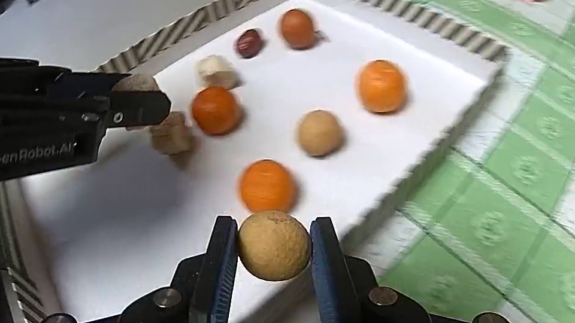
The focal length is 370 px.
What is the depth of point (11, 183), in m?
0.230
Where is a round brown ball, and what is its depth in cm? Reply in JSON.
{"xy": [272, 240], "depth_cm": 11.0}
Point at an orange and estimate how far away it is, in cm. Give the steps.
Location: (266, 186)
Edges: (239, 186), (294, 186)
Apparent size = 294 − 239 = 55 px
Real size ≈ 2.9 cm
Distance = focal length × real size ÷ apparent size = 370 × 2.9 ÷ 55 = 19.5 cm
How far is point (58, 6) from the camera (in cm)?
253.1
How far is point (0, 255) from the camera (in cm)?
16.9
